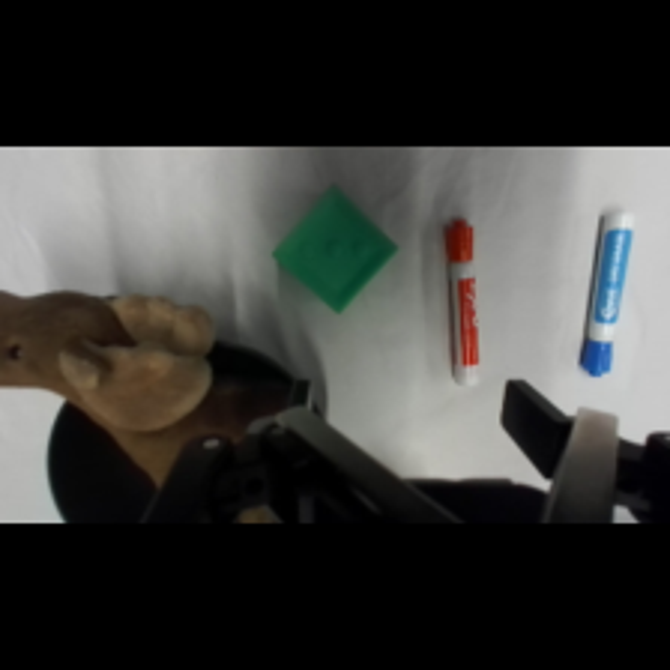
Would sliding the green block seen at x=336, y=249 a little leftward in the image bring it nearer to the blue pen seen at x=617, y=228?
No.
Is a rightward move in the image the correct choice for getting from the red pen seen at x=459, y=237 to the blue pen seen at x=617, y=228?
Yes.
Would pushing the green block seen at x=336, y=249 away from the red pen seen at x=459, y=237 send it rightward in this image?
No.
